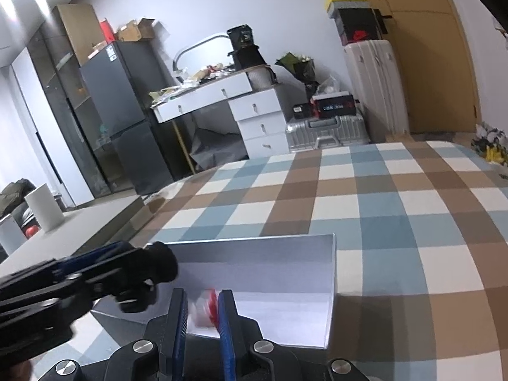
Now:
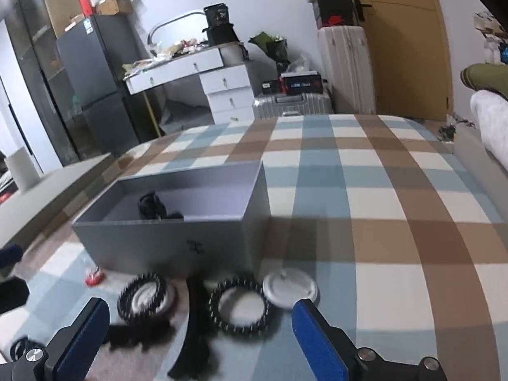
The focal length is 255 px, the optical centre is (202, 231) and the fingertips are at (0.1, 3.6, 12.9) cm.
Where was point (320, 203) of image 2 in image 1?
[392, 274]
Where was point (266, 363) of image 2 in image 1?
out of view
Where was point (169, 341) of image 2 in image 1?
out of view
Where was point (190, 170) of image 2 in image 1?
[238, 229]
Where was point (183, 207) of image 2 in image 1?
[238, 287]
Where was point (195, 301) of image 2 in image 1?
out of view
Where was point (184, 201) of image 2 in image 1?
[238, 279]
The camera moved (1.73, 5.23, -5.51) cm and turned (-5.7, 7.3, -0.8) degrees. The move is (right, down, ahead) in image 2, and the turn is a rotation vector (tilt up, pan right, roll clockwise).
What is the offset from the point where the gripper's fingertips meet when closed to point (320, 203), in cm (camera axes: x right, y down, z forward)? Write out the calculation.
Same point in image 1: (392, 274)
Lens distortion: too large to triangulate
Depth ≈ 26.2 cm
Right of the camera ≈ 13.1 cm
Down from the camera ≈ -3.0 cm
From the fingertips = (right, down, depth) − fingertips = (13.1, -3.0, 26.2) − (0.1, 3.6, 12.9) = (13.0, -6.6, 13.3) cm
Between the fingers? no
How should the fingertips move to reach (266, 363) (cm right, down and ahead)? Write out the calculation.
Same point in image 1: out of view, so can't triangulate
Depth ≈ 14.5 cm
Right of the camera ≈ 4.2 cm
Down from the camera ≈ 8.6 cm
From the fingertips = (right, down, depth) − fingertips = (4.2, 8.6, 14.5) − (0.1, 3.6, 12.9) = (4.1, 5.0, 1.6) cm
Between the fingers? no
